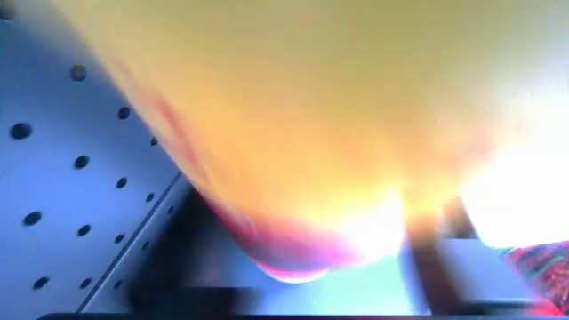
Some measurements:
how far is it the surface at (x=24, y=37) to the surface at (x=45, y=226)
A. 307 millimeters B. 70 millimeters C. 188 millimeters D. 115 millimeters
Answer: B. 70 millimeters
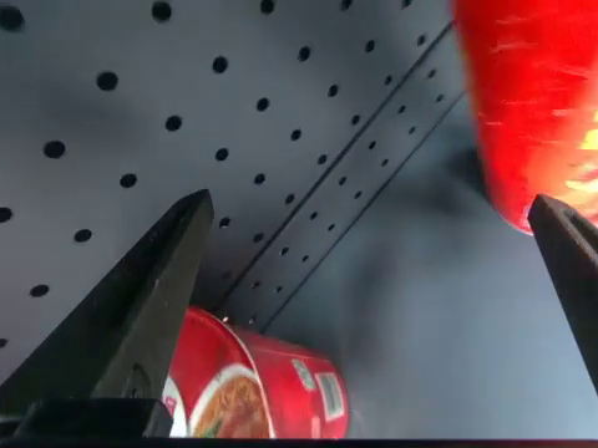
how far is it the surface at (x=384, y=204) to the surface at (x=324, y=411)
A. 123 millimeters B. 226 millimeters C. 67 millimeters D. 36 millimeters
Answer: A. 123 millimeters
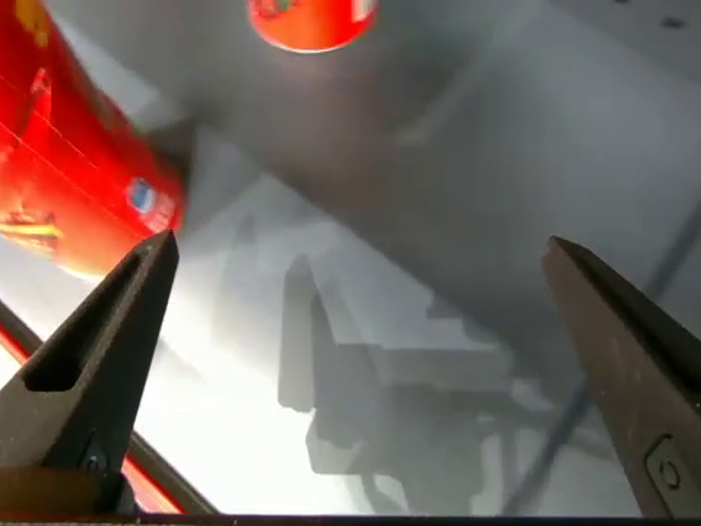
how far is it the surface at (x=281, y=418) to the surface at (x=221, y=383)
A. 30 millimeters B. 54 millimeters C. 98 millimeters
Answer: A. 30 millimeters
